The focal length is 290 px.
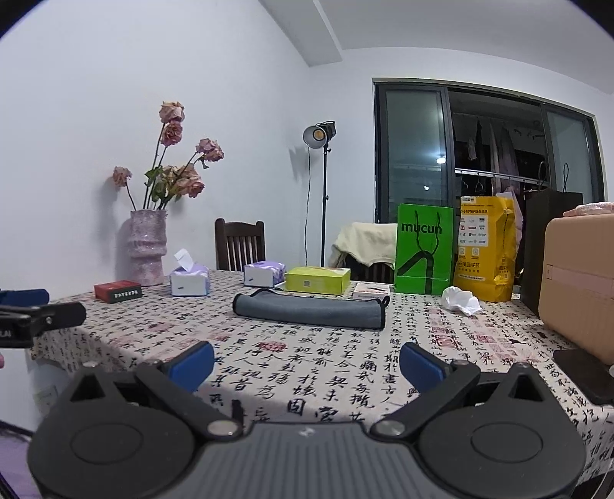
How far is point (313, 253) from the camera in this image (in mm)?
2165

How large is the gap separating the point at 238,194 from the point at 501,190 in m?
2.902

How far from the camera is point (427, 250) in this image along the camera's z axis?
2.575 ft

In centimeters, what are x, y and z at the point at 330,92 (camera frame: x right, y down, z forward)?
(19.6, -163.1, 214.2)

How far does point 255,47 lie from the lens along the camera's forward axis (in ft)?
4.377

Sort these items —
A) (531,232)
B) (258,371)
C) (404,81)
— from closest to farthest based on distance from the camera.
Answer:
(258,371) → (531,232) → (404,81)

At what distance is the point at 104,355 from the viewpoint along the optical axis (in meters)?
0.357

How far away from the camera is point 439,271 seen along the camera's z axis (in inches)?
30.83

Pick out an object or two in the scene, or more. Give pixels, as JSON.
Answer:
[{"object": "dark phone", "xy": [585, 374]}]

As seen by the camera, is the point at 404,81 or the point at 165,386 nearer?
the point at 165,386

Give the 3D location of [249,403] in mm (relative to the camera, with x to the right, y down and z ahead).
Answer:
(-61, 131, 270)

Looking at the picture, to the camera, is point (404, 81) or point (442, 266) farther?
point (404, 81)

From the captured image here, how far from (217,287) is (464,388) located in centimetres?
80.4

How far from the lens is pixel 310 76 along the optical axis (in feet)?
7.109

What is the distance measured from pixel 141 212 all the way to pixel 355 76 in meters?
2.255

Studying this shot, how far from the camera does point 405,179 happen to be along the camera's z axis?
2.181 m

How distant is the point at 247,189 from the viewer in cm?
150.2

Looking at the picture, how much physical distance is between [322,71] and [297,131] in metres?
0.761
